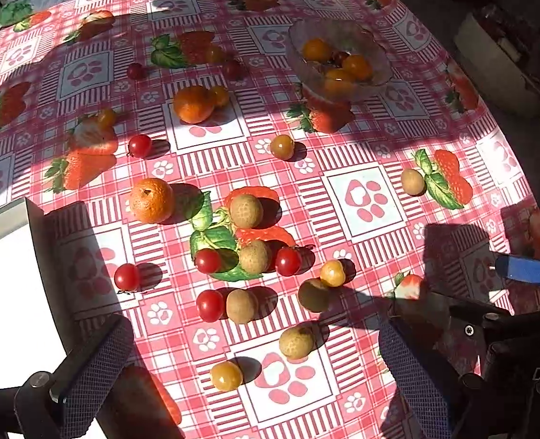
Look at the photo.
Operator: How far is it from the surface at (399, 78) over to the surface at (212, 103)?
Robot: roughly 0.272 meters
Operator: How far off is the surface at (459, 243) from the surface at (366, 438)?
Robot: 0.221 meters or so.
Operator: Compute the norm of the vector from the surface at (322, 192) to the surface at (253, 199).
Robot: ~0.072 meters
